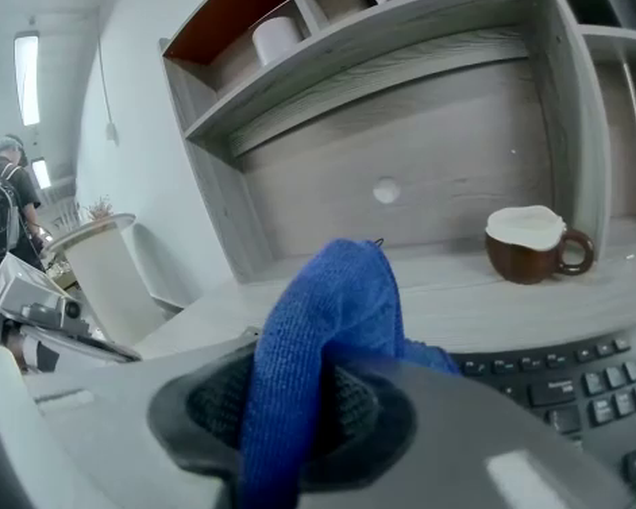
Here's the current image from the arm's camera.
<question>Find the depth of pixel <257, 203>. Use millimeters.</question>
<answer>476 mm</answer>
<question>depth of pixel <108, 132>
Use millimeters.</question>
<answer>726 mm</answer>
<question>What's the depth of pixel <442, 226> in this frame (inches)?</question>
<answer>13.7 in</answer>
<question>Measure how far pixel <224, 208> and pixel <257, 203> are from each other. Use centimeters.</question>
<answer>9.6 cm</answer>
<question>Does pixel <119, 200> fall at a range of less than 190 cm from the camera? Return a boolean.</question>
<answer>true</answer>
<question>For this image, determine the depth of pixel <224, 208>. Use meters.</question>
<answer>0.400 m</answer>
